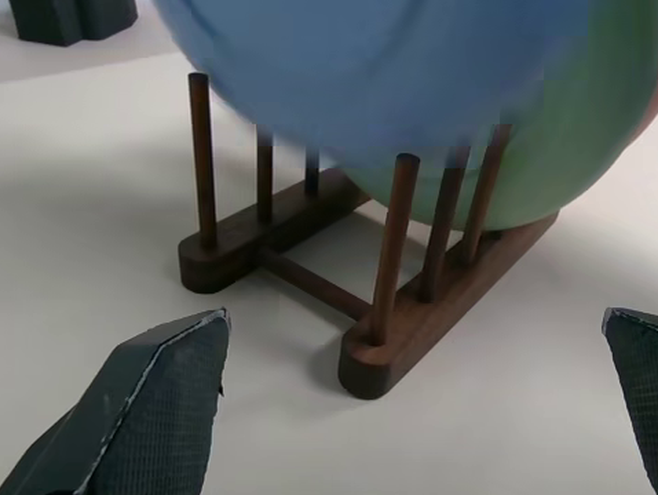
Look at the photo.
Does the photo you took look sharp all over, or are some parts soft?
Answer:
Some parts are soft and blurry.
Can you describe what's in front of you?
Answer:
A dark brown wooden rack with upright pegs stands on a pale, whitish surface. Rounded, dish-like items, including a blue one and a green one, rest in it, and dark gripper fingers show at the lower edges of the view.
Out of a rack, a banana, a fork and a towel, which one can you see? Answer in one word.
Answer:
Rack
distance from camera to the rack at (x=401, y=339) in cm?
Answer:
21.9 centimetres
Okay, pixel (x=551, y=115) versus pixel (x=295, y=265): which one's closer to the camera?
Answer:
Pixel (x=551, y=115)
